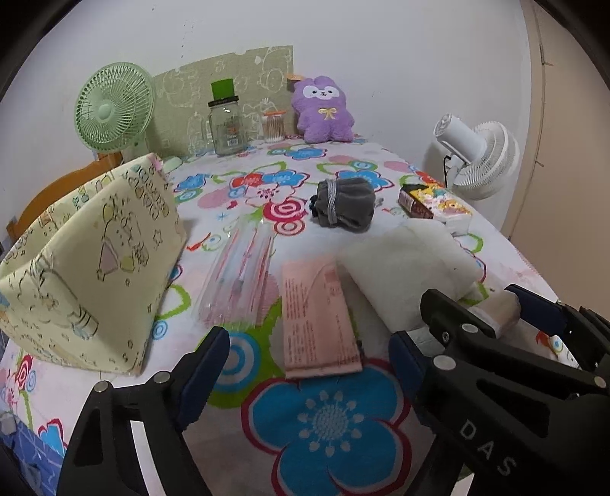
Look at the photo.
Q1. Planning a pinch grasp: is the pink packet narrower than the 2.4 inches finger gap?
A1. yes

